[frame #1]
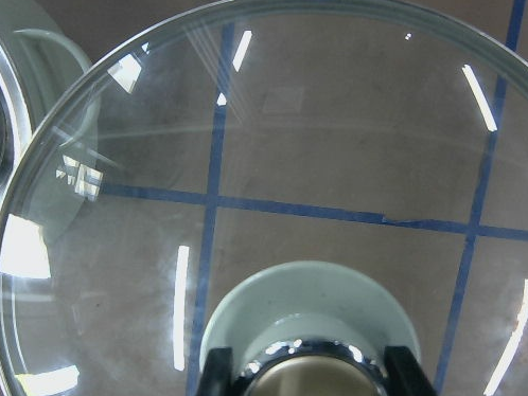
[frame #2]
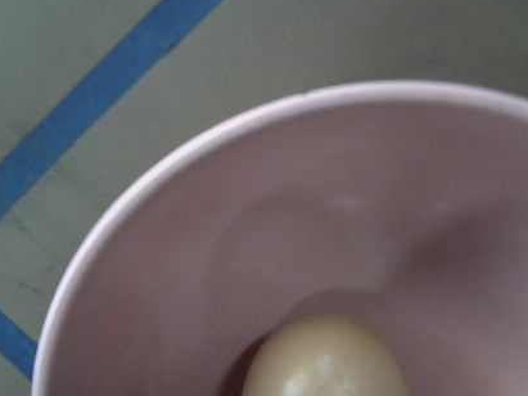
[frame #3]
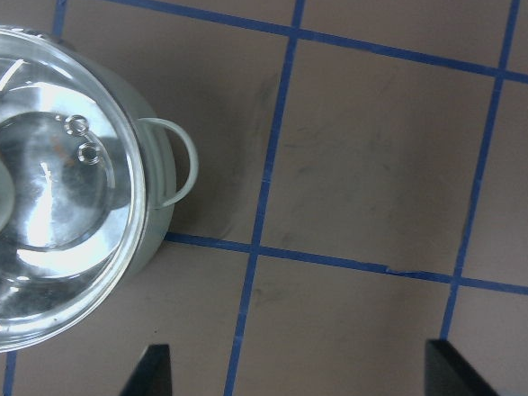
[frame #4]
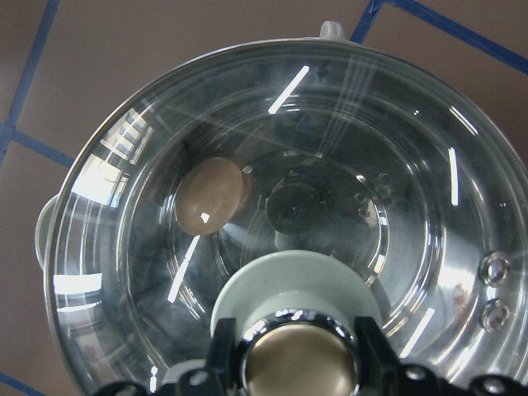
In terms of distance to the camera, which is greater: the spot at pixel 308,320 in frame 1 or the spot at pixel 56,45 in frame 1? the spot at pixel 56,45 in frame 1
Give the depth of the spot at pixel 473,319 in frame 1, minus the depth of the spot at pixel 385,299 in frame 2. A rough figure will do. 27 centimeters
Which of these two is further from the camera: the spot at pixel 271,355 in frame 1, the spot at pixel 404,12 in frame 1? the spot at pixel 404,12 in frame 1
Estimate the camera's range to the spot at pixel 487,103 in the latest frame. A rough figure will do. 30 centimeters
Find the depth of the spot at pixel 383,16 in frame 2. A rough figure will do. 15 centimeters
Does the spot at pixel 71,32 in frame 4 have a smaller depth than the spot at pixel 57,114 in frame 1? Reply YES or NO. NO
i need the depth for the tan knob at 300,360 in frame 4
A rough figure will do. 13 centimeters
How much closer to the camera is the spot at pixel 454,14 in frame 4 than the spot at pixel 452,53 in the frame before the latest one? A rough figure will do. 16 centimeters
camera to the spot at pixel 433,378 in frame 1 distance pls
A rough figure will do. 44 centimeters
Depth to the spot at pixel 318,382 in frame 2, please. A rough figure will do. 13 centimeters
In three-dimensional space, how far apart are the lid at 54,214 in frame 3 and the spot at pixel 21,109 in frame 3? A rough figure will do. 10 centimeters
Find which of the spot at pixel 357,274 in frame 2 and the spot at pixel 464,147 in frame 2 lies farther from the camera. the spot at pixel 357,274 in frame 2
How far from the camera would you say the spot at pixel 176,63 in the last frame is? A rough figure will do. 31 centimeters
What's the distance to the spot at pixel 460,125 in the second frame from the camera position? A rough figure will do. 11 centimeters
